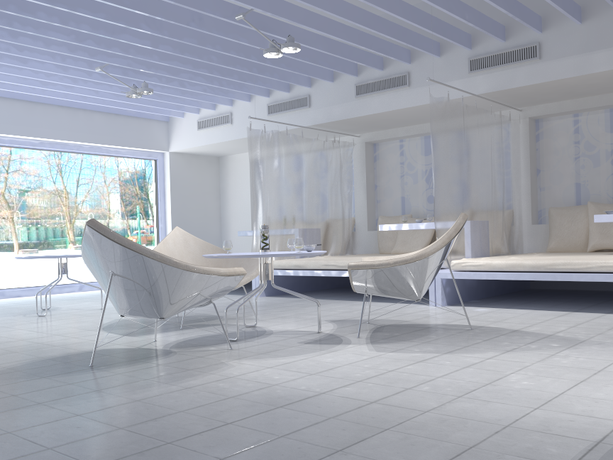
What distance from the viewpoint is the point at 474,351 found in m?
3.31

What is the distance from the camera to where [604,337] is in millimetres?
3612

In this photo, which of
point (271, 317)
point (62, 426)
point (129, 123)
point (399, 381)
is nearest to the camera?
point (62, 426)

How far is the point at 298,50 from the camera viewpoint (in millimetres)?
5440

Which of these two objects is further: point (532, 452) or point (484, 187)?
point (484, 187)

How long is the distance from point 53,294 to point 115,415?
6.37 meters

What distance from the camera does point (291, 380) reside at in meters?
2.76

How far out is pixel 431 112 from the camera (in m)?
5.48

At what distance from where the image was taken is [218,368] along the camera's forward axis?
307 cm

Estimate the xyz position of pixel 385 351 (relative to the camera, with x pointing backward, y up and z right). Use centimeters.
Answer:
(-337, -65, 43)

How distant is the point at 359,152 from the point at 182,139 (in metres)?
2.69

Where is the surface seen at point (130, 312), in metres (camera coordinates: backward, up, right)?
(-3.48, -0.46, -0.97)

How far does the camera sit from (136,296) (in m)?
3.36

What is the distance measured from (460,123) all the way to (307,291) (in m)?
2.72

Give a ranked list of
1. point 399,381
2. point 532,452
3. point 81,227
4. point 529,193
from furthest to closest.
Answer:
1. point 81,227
2. point 529,193
3. point 399,381
4. point 532,452

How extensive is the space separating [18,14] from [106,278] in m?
2.77

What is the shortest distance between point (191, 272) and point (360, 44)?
363 centimetres

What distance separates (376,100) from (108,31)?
2.94m

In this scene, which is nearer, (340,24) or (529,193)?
(340,24)

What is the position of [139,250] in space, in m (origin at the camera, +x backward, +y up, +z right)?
(-3.19, -0.10, -0.85)

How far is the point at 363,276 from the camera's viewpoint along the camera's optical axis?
381 centimetres

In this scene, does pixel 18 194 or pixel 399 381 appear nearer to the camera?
pixel 399 381

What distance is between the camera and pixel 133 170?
11104 mm
